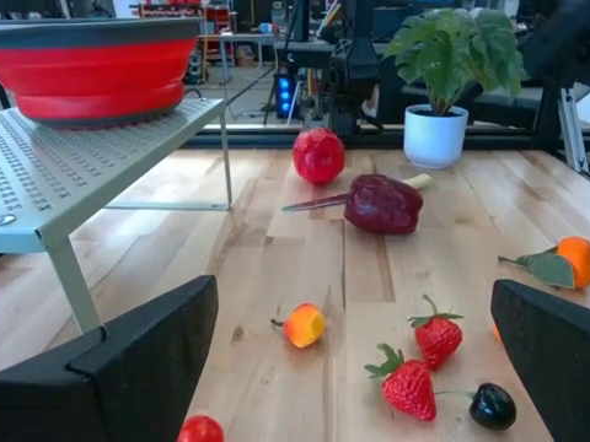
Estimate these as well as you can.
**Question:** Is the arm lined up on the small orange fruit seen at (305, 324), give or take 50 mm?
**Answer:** nope

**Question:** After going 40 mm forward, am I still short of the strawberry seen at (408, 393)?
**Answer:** yep

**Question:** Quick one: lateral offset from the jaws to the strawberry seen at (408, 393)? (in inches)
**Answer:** right 1.8 in

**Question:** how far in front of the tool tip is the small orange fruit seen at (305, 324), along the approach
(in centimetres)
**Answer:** ~16.3 cm

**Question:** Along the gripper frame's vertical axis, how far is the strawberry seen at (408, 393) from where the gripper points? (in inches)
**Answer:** down 5.1 in

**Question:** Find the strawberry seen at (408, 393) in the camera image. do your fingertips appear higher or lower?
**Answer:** higher

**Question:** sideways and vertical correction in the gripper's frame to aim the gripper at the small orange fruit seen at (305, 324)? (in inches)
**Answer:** left 0.9 in / down 4.7 in

